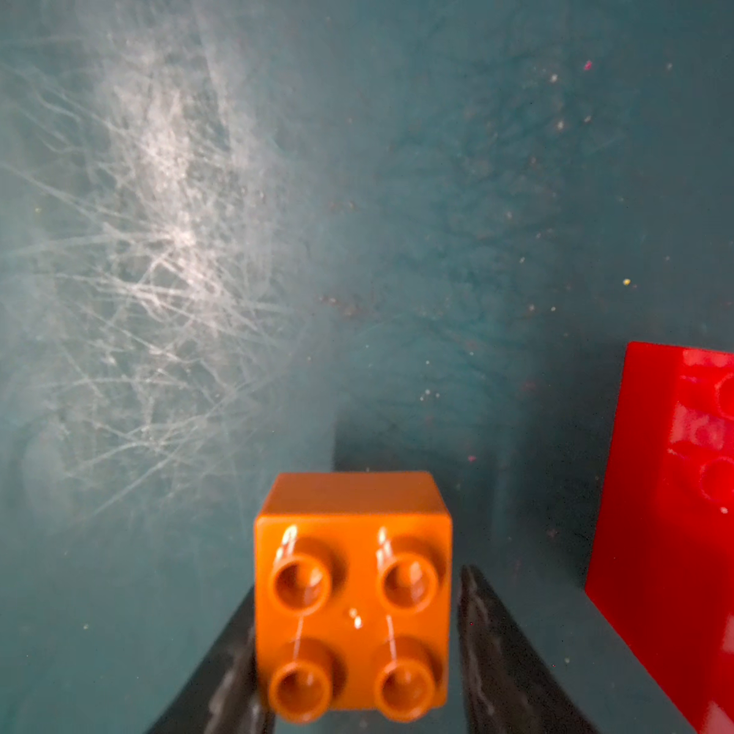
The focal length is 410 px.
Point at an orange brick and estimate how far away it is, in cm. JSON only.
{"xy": [352, 533], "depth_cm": 6.8}
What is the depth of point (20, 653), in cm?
10.7
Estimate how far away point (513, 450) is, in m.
0.107
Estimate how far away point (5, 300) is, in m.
0.100
